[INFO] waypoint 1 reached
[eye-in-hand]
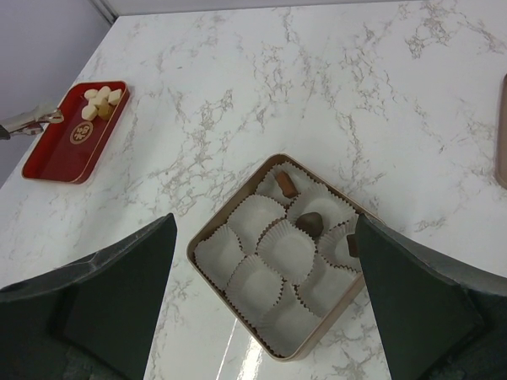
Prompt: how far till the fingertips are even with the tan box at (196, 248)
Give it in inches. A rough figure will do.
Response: ~5 in

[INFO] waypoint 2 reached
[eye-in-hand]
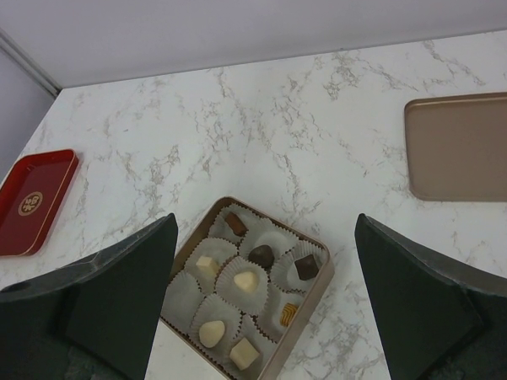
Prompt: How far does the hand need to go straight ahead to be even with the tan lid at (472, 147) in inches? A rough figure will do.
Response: ~10 in

